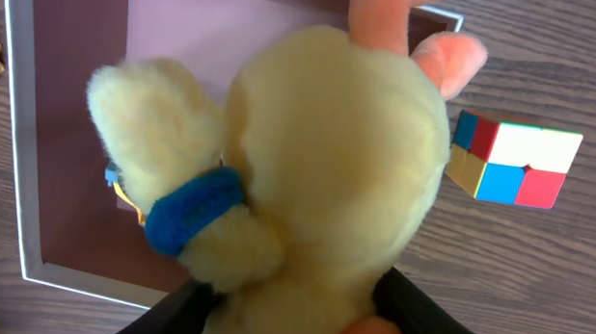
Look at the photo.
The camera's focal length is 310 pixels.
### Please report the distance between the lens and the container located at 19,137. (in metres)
0.154 metres

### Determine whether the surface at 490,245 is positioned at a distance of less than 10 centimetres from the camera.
no

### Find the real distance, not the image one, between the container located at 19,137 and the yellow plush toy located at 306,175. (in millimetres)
163 millimetres

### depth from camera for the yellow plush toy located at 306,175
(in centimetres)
7.7 centimetres

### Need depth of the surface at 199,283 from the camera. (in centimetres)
7.5 centimetres

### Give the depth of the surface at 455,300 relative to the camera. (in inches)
11.1 inches

